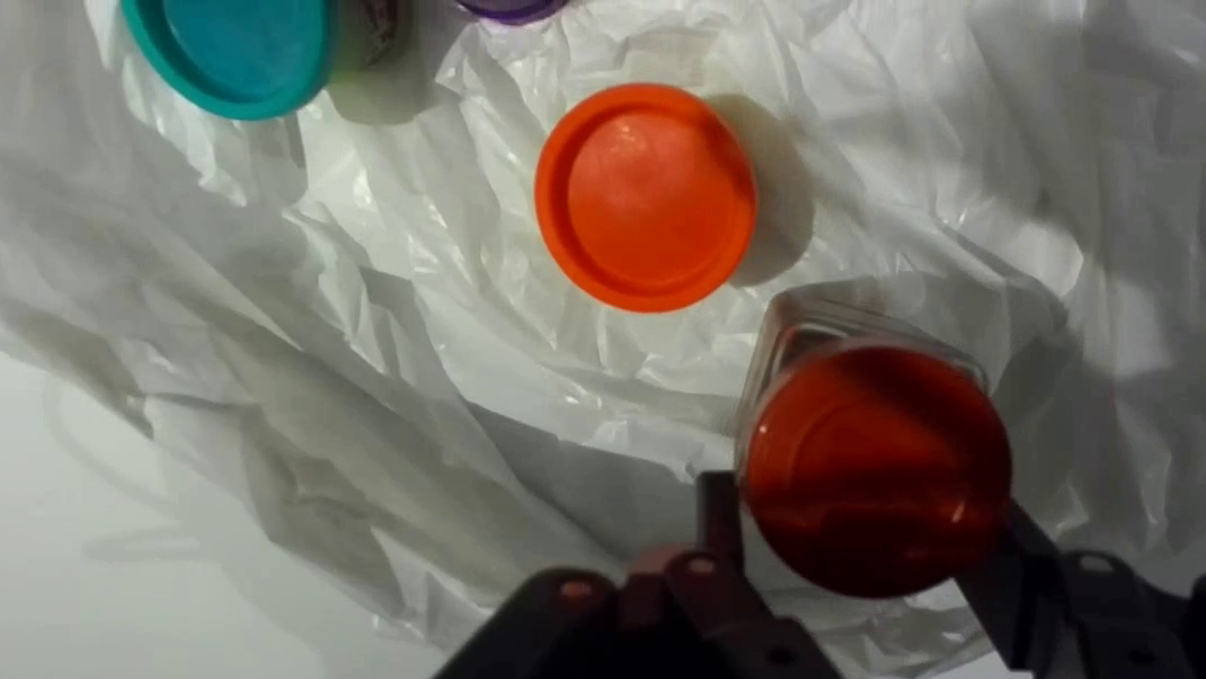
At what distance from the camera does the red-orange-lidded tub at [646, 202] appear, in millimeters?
192

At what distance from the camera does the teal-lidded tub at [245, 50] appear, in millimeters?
193

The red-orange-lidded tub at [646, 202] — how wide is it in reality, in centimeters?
5.1

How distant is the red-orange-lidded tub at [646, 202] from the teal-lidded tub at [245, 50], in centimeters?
10.0

